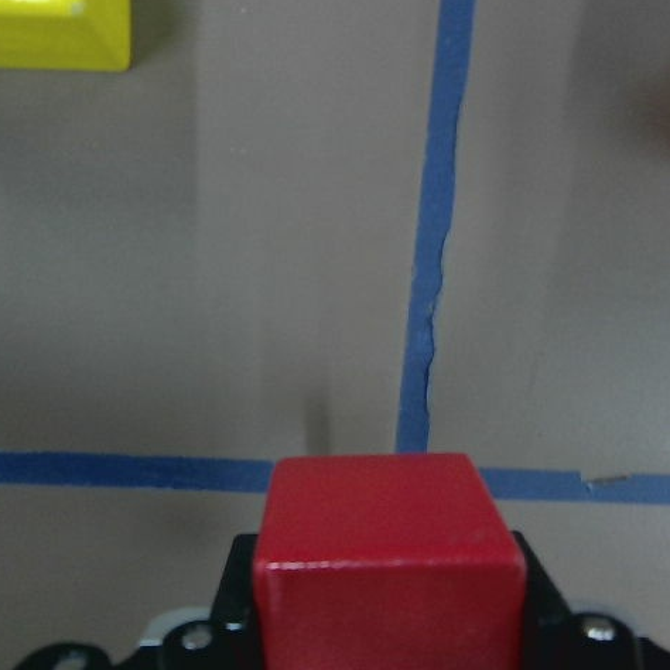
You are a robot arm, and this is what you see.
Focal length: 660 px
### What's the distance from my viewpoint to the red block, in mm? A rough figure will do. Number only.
120

